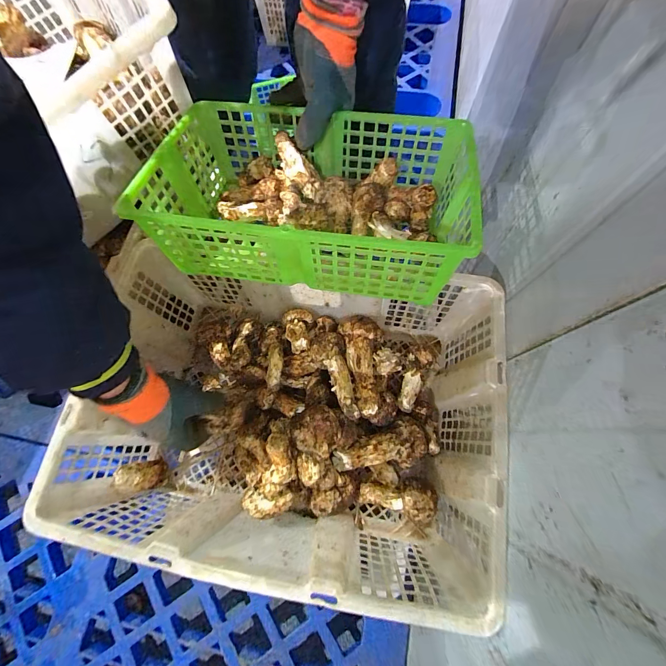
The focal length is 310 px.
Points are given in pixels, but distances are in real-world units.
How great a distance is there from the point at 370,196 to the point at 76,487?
1.619 ft

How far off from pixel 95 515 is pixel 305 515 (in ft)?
0.836

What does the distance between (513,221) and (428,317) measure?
166mm

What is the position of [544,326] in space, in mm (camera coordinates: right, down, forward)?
(201, -6, 297)

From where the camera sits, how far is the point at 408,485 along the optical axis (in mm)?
414

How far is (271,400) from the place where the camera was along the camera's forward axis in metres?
0.464

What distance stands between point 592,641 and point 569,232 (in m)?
0.296

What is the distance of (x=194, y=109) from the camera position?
396 mm

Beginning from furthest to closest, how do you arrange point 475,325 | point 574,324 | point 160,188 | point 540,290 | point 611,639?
1. point 475,325
2. point 160,188
3. point 540,290
4. point 574,324
5. point 611,639

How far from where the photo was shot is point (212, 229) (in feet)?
0.989

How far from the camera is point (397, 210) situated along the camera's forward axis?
39.2cm

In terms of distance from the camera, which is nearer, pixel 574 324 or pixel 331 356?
pixel 574 324

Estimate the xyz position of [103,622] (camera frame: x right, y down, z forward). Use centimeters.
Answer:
(-40.4, 51.0, 55.3)

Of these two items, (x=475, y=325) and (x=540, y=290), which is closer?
(x=540, y=290)

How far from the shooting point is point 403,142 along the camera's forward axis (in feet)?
1.308

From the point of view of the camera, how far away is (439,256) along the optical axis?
281 millimetres

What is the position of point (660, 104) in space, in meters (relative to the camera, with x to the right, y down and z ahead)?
(0.218, -0.152, 0.209)

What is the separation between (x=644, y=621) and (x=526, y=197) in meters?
0.392

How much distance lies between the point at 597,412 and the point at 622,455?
3.3cm

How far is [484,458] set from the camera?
0.334 metres

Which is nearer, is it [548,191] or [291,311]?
[548,191]

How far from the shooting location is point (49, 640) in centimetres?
54.5

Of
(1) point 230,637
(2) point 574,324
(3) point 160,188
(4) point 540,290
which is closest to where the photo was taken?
(2) point 574,324
